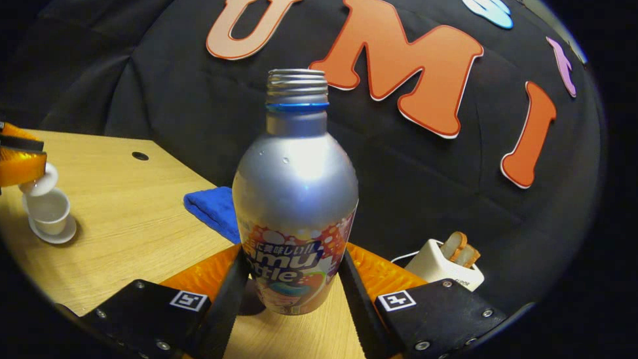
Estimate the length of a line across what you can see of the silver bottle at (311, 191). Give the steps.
Real size ≈ 5.8 cm
Edge pixels: (232, 191), (357, 191)
Size in pixels = 357 − 232 = 125 px
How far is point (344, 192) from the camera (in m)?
0.09
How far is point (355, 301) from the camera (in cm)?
8.1
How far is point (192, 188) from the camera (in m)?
0.50
